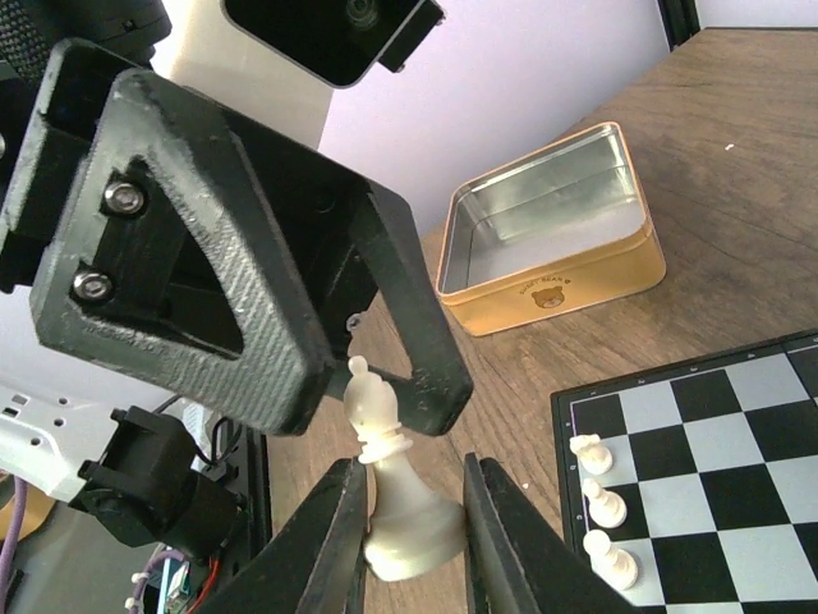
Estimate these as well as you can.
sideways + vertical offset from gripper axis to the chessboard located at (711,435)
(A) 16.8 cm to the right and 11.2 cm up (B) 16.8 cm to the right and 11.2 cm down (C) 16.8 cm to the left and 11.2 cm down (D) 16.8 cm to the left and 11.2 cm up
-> (B) 16.8 cm to the right and 11.2 cm down
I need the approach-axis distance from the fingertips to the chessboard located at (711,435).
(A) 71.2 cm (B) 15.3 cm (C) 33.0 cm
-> (B) 15.3 cm
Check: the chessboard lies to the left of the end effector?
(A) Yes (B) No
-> (B) No
